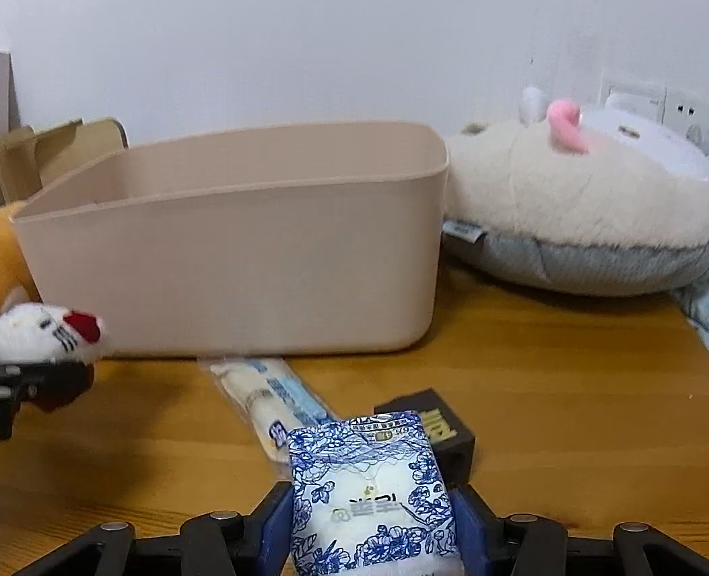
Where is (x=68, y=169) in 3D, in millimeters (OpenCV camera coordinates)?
(-385, -176, 594)

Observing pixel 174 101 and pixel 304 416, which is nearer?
pixel 304 416

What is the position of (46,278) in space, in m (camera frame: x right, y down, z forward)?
(-0.206, -0.015, 0.293)

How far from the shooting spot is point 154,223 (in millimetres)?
263

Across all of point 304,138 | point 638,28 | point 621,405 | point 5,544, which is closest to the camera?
point 5,544

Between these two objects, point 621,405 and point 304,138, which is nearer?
point 621,405

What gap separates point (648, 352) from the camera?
311 mm

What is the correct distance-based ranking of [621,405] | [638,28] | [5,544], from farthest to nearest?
[638,28] > [621,405] > [5,544]

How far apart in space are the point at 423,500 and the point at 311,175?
37.0 centimetres

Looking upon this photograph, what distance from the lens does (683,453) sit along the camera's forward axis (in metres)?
0.23

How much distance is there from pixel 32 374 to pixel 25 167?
0.56 metres

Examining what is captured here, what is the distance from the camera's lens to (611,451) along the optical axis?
0.23 metres

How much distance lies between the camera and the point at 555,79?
1.753ft

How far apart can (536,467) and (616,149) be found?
0.746ft

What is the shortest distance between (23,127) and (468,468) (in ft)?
2.37

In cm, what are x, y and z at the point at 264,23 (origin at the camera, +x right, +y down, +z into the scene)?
(-10.9, -32.4, 54.2)

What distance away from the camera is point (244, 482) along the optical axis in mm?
232

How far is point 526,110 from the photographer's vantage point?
366 millimetres

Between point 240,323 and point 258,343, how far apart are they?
0.74 inches

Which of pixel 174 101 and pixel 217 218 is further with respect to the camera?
pixel 174 101

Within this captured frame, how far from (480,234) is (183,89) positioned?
0.45 m

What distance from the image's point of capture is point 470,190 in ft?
1.19

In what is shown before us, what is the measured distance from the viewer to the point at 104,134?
0.55m
